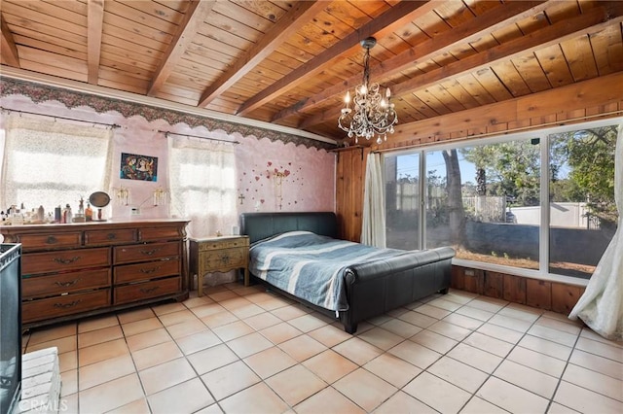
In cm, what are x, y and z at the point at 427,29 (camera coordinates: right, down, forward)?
(94, -144, 223)

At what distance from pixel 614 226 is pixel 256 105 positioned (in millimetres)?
4238

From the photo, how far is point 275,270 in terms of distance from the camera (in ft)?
11.3

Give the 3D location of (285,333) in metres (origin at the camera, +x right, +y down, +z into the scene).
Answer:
(-0.24, 1.18, 2.56)

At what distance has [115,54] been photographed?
2617mm

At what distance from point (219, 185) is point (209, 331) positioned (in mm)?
2118

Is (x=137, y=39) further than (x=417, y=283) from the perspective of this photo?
No

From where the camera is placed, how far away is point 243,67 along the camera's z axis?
2625mm

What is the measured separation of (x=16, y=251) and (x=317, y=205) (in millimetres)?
4241

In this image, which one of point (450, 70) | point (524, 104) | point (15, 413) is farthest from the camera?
point (524, 104)

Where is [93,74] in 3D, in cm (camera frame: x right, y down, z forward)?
(-221, -135, 280)

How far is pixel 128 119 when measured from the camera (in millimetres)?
3342

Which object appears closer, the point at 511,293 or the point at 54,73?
the point at 54,73

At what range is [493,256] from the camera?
3.70 meters

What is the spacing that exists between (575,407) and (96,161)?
15.1ft

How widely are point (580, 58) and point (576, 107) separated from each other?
1.97ft

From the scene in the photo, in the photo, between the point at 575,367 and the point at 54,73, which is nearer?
the point at 575,367

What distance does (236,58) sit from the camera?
269 cm

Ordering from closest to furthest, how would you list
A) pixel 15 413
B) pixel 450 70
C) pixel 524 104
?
1. pixel 15 413
2. pixel 450 70
3. pixel 524 104

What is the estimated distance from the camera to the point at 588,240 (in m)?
3.01

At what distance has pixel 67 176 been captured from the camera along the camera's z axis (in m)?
2.96

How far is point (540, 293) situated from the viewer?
10.6ft

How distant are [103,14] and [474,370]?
3806mm
